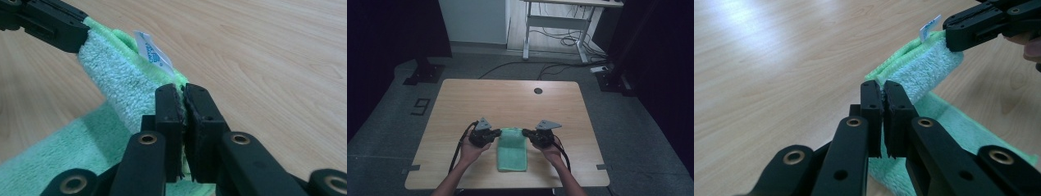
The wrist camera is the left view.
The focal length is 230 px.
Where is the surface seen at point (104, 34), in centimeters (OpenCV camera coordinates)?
(-4.3, -4.0, 13.7)

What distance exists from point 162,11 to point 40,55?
0.20 metres

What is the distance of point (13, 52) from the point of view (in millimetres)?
315

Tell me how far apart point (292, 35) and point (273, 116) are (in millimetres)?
137

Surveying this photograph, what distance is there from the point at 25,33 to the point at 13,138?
0.724 feet

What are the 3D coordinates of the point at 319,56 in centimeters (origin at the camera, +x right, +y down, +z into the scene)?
(16.1, -4.6, 25.7)

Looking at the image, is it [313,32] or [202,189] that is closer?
[202,189]

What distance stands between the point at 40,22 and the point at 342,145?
0.24 meters

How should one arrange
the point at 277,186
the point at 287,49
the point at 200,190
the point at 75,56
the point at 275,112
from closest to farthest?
the point at 277,186
the point at 200,190
the point at 275,112
the point at 287,49
the point at 75,56

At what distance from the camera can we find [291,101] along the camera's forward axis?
0.712ft

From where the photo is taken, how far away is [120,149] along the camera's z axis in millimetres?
190

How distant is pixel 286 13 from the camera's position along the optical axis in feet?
1.07

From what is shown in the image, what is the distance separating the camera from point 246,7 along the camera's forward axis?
34.7 centimetres

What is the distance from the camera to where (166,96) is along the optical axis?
0.09 metres

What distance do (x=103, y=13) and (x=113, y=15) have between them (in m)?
0.03

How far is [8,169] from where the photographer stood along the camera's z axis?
0.18 m

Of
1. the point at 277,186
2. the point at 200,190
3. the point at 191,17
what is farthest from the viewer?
the point at 191,17

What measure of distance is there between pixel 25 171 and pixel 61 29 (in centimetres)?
12.4

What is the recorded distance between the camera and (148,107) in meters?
0.10

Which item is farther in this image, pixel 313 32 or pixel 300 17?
pixel 300 17

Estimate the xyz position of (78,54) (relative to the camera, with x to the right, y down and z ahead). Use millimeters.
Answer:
(-63, -29, 144)

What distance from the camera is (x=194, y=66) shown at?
10.30 inches

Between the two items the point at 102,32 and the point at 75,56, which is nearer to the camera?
the point at 102,32
